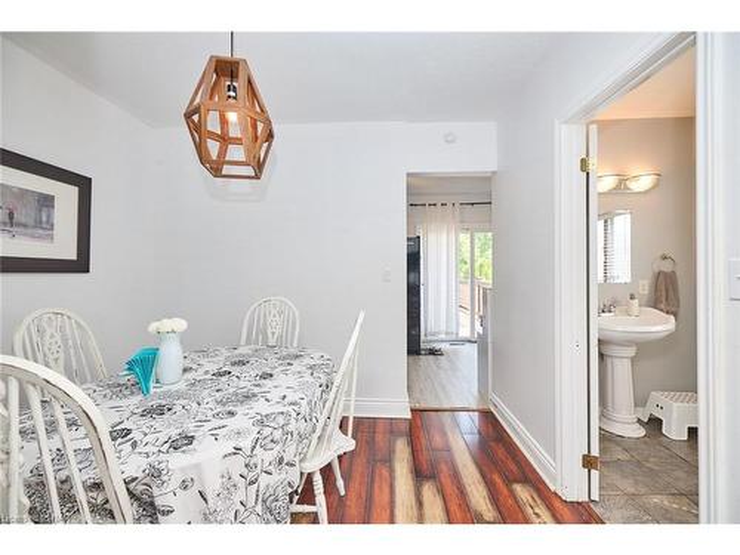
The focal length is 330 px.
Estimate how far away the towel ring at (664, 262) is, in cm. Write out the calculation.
Edge pixels: (654, 263), (675, 263)
Real span ≈ 17.0 cm
Span in pixels = 675 - 654 = 21 px
Depth = focal length · real span / span in pixels = 330 · 17.0 / 21 = 267.1 cm
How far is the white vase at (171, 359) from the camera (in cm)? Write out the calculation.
Edge pixels: (172, 332), (168, 385)
Real span ≈ 22.4 cm
Span in pixels = √((172 - 168)² + (385 - 332)²) = 53 px
Depth = focal length · real span / span in pixels = 330 · 22.4 / 53 = 139.5 cm
